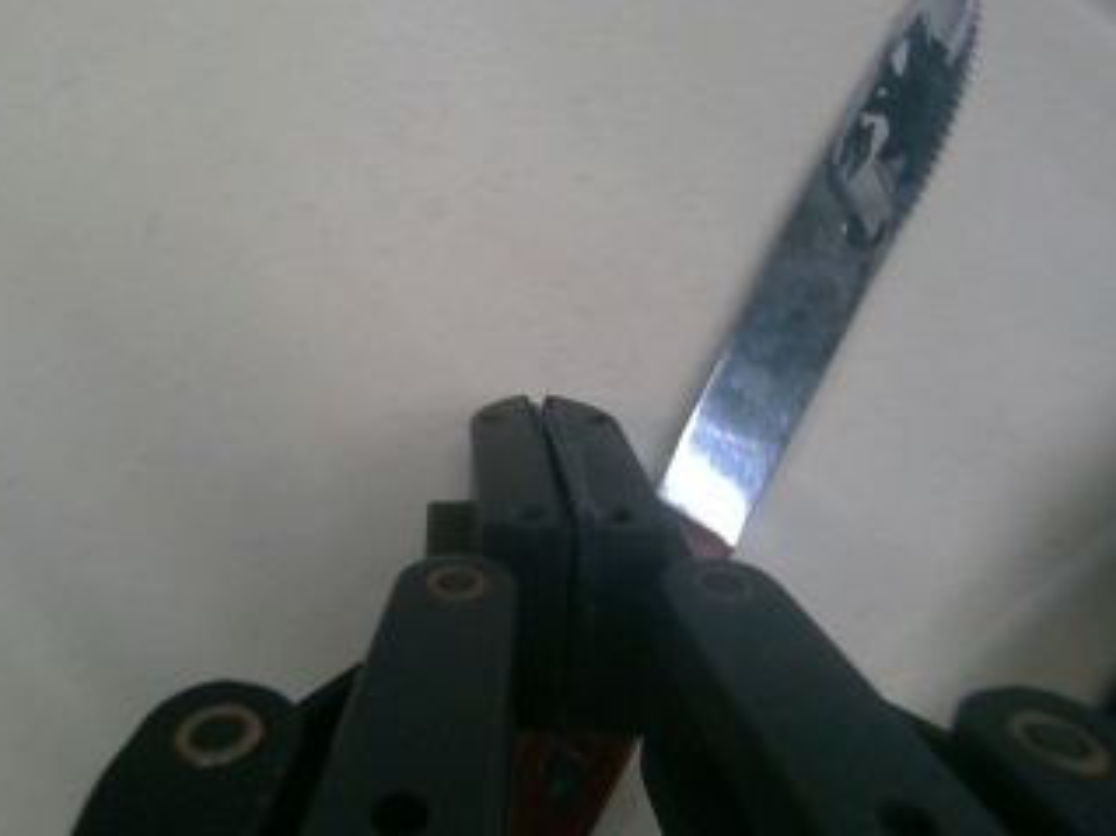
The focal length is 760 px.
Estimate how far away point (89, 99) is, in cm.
12.9
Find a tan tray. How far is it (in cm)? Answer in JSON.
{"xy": [113, 292], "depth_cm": 12.3}
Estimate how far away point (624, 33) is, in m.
0.124
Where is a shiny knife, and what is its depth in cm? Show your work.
Location: (820, 281)
Edge pixels: (781, 234), (868, 279)
Span in pixels = sqrt((868 - 781)^2 + (279 - 234)^2) = 98 px
Physical span ≈ 1.4 cm
Distance from the camera = focal length * physical span / span in pixels = 760 * 1.4 / 98 = 10.9 cm
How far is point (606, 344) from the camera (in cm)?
11.5
